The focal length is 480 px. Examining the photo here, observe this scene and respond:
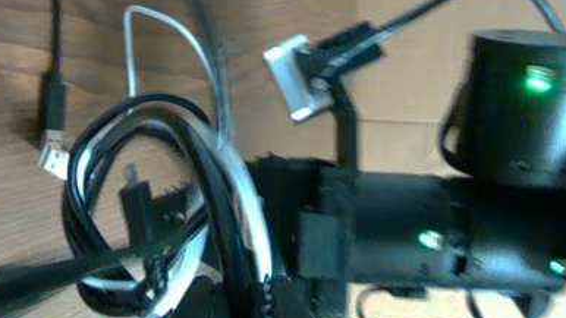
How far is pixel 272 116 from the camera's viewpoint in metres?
0.57

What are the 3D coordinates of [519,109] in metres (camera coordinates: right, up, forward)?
(0.093, 0.020, 0.195)

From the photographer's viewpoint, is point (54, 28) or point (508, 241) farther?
point (54, 28)

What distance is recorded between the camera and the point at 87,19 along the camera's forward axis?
0.28 meters

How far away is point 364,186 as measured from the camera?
0.22 m

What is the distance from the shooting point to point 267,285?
0.290ft

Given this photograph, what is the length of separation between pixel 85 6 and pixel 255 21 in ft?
0.81

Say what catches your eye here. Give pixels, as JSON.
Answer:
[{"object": "cables", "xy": [226, 207]}]

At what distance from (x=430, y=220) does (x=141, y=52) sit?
230 millimetres

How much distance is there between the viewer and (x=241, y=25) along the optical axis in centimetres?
47.7

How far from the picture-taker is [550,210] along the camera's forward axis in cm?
21.6

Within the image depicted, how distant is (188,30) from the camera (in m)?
0.39

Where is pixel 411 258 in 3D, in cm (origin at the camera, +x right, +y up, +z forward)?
(5.5, -4.3, 21.6)

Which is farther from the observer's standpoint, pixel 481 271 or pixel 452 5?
pixel 452 5

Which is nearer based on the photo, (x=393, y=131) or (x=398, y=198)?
(x=398, y=198)

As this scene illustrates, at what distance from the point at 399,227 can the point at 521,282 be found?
0.06 meters

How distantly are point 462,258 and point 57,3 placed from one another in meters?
0.25

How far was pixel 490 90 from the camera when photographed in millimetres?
199
